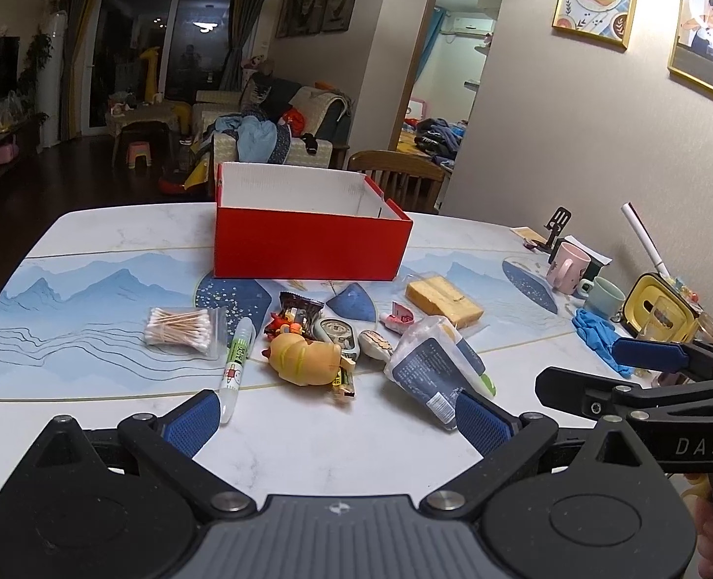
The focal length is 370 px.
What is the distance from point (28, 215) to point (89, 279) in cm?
236.8

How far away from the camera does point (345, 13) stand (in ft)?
6.858

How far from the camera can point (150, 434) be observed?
0.254 feet

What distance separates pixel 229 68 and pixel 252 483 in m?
4.917

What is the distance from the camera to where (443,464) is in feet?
1.071

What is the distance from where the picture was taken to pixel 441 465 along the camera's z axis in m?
0.325

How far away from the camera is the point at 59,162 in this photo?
8.511 feet

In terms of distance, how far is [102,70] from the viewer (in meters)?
3.126

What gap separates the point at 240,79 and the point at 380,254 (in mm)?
4576

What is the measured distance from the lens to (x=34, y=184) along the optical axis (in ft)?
7.002

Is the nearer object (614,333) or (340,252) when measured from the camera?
(340,252)

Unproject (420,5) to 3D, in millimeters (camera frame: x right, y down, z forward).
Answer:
(425, -1798, 1784)

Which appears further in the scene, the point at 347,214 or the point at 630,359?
the point at 347,214

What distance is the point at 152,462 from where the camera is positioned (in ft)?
0.214

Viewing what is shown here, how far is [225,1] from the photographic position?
10.849 ft

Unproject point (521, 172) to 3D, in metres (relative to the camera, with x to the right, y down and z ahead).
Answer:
(0.567, -0.404, 1.130)

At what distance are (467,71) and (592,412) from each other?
4.860 m

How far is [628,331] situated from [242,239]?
825 mm

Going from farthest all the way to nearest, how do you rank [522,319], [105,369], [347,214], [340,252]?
[347,214] → [522,319] → [340,252] → [105,369]

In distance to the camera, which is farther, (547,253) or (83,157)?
(83,157)

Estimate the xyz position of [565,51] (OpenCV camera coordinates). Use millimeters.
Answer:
(687, -778, 859)

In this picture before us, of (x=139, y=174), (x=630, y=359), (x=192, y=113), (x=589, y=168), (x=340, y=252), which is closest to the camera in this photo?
(x=630, y=359)

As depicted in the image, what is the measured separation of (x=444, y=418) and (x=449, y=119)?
4547 millimetres
